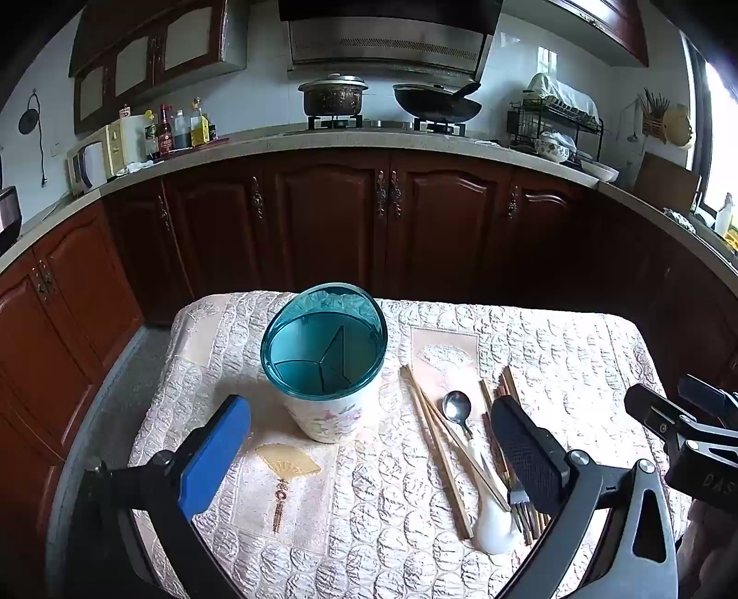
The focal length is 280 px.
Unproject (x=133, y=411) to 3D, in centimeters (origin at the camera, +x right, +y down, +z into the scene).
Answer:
(-95.3, 38.5, 80.1)

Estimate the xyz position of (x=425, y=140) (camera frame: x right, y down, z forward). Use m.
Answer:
(0.162, -0.505, 0.690)

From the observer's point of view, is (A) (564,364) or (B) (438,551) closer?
(B) (438,551)

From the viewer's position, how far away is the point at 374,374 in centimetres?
23.8

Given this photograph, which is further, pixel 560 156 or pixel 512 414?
pixel 560 156

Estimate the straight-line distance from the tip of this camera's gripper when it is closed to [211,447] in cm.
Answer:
7.6

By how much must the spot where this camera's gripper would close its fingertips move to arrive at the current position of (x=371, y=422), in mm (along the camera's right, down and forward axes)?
(4, 93, 195)

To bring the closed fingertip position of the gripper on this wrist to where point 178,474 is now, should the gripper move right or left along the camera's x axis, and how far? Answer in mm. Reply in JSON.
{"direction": "left", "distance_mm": 54}

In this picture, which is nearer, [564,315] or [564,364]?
[564,364]

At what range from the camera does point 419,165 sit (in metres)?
0.755

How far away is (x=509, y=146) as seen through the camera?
2.893 ft

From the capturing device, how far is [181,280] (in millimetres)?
991

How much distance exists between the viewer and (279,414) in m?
0.321

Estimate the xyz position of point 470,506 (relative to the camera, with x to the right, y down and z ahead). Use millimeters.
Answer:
(107, 201, 236)

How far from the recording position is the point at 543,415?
315mm

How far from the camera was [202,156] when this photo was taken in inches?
27.05

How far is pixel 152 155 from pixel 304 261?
3.141 feet

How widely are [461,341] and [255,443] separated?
12.16 inches

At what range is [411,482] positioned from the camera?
0.859 ft

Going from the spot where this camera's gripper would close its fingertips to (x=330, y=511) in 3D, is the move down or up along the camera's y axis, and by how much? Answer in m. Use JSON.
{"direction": "down", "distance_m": 0.162}

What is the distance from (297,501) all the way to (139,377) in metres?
1.176

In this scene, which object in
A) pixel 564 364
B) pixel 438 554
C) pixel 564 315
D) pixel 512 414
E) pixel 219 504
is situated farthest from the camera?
pixel 564 315

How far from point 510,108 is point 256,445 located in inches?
63.91

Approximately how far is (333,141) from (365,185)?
17.3 cm

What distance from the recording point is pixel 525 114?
0.950 m

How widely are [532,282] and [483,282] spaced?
222mm

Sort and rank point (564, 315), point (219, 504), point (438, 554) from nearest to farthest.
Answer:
point (438, 554), point (219, 504), point (564, 315)
